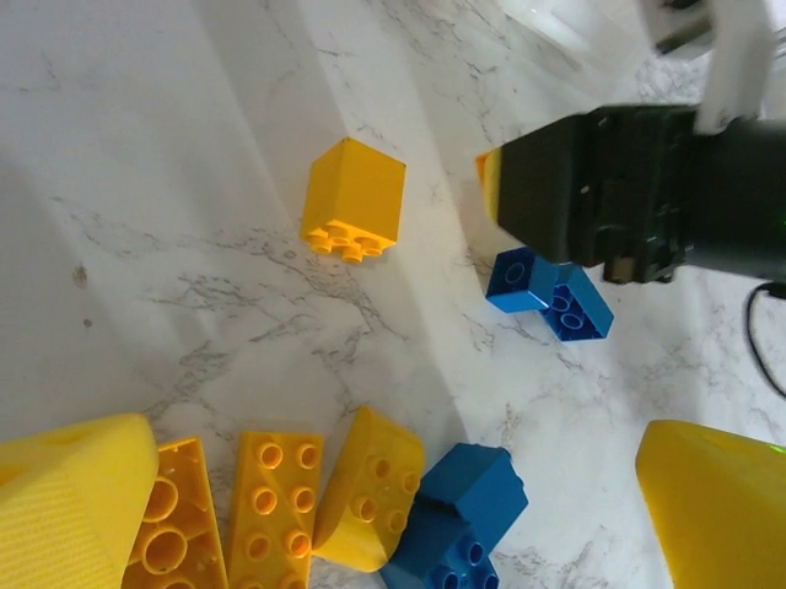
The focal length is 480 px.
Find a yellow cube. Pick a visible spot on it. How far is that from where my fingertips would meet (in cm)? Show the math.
Where the fingertips would meet: pixel (396, 442), depth ≈ 9.5 cm
Yellow cube: pixel (353, 199), depth ≈ 19.5 cm
Forward = object depth - fingertip depth = 19.5 - 9.5 = 10.0 cm
Right of the fingertips ≈ -1.6 cm
Down from the fingertips ≈ -6.7 cm
Total distance = sqrt(forward^2 + right^2 + down^2) = sqrt(10.0^2 + (-1.6)^2 + (-6.7)^2) = 12.1 cm
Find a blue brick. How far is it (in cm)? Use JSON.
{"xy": [461, 515], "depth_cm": 20.4}
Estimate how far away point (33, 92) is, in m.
0.16
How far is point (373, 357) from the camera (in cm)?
22.8
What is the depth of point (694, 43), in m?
0.18
